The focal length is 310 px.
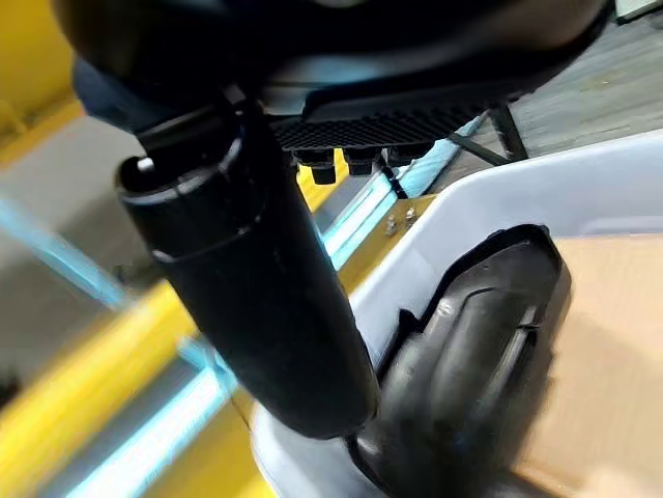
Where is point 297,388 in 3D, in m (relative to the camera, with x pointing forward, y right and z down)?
(0.077, -0.008, 0.032)

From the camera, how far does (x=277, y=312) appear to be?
66 millimetres

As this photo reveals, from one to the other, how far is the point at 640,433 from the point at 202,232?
0.284m

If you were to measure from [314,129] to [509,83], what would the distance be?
36mm

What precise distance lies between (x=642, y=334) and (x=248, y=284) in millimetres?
309

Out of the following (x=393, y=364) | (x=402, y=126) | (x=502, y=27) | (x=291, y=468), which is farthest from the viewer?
(x=393, y=364)

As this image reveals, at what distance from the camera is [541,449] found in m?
0.218

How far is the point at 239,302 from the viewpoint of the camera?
0.208ft

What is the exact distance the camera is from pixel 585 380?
23.4 cm

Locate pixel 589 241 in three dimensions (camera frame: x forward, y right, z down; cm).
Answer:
(31.5, 26.0, -1.6)

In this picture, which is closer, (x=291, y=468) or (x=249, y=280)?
(x=249, y=280)

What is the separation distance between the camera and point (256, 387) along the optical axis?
0.078 metres

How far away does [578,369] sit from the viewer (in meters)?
0.242

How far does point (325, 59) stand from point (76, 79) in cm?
4.0

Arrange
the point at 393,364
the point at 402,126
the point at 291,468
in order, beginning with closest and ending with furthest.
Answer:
the point at 402,126
the point at 291,468
the point at 393,364

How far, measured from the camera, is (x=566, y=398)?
9.15 inches

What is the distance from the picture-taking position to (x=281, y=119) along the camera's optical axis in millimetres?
62

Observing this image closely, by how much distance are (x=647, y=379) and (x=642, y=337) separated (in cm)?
3.5

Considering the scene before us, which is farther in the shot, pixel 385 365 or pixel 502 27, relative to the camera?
pixel 385 365

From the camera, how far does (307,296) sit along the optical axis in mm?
69

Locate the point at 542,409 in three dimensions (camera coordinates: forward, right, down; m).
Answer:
(0.236, 0.159, 0.114)

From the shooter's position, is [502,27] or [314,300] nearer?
[502,27]

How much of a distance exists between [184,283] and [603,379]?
29.5cm
